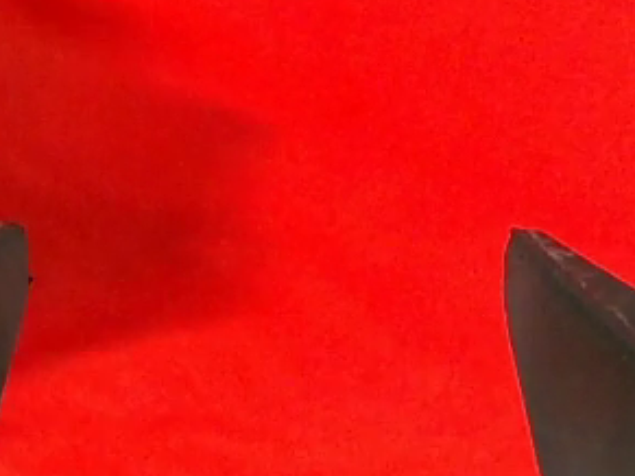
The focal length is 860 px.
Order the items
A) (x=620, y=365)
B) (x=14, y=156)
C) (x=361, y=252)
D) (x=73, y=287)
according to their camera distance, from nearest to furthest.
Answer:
(x=620, y=365)
(x=14, y=156)
(x=73, y=287)
(x=361, y=252)

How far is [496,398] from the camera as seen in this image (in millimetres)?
301

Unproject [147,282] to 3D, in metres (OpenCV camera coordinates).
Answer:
(-0.048, 0.012, 0.244)

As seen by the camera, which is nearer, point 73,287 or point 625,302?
point 625,302

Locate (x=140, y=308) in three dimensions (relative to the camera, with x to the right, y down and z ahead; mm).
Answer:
(-51, 20, 247)

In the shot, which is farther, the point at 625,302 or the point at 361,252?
the point at 361,252

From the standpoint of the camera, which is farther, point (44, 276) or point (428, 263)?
point (428, 263)

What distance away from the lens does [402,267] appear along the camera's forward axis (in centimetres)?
26.9

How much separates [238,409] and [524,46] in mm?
140

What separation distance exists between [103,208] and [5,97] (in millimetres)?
39

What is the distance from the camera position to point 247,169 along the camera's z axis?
23.6cm

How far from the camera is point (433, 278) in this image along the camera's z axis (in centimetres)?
27.3

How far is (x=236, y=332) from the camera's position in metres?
0.26

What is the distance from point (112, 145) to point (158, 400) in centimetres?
8.5

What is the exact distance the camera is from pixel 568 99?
0.833 feet

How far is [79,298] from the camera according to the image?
23.9 cm

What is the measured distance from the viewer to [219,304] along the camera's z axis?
25.5 cm

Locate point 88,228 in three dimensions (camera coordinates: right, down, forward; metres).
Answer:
(-0.062, -0.003, 0.229)

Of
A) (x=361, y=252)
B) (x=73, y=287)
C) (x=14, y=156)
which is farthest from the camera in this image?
(x=361, y=252)

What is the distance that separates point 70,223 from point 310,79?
7.5 centimetres

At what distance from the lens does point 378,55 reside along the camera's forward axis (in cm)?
22.9

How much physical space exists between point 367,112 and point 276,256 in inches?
2.00

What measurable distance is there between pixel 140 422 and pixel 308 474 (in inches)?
2.44
